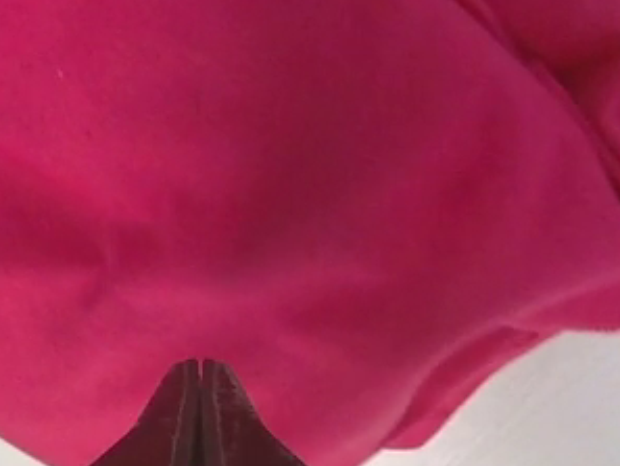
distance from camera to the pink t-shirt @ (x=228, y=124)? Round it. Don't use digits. Seventeen centimetres
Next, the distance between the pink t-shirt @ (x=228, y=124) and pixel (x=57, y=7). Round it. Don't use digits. Four centimetres
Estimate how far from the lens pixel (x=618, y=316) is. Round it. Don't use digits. Nineteen centimetres
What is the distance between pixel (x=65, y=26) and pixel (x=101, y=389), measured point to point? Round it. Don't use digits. Nine centimetres
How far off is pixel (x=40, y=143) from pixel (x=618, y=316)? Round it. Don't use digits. Fourteen centimetres
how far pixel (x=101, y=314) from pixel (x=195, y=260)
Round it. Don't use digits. Three centimetres
